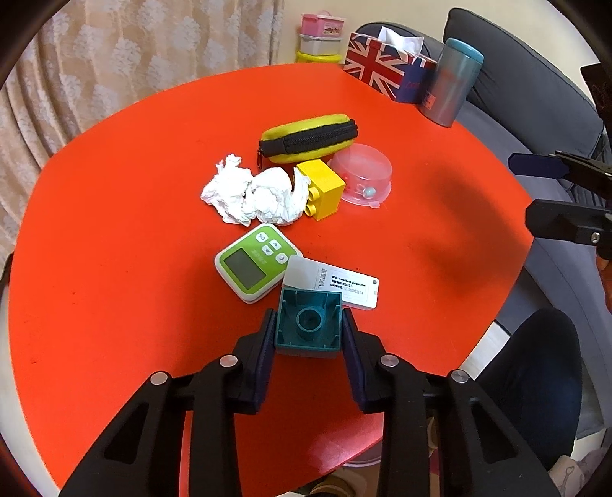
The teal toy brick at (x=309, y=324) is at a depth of 11.8 cm.
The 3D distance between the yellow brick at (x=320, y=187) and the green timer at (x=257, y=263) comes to 6.2 cm.
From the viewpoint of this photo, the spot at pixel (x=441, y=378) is 7.0 cm away.
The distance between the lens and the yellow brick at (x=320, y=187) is 14.6 cm.
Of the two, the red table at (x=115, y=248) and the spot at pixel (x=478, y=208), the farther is the spot at pixel (x=478, y=208).
